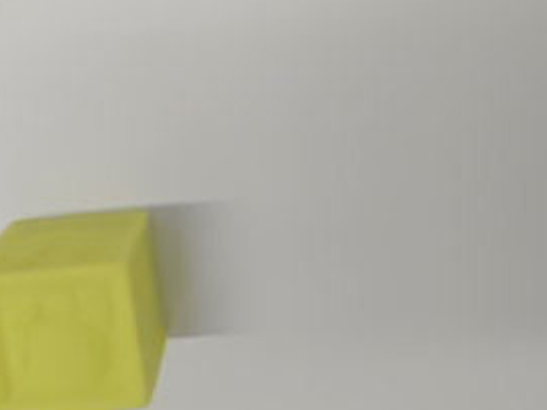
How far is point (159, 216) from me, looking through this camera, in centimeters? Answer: 39.3 centimeters.
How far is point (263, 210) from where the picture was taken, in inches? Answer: 15.4 inches.
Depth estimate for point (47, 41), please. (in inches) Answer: 14.7 inches.
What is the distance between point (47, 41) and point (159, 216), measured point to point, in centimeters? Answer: 7.7 centimeters.
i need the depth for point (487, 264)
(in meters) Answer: 0.395 meters.
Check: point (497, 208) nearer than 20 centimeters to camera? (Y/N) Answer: N.
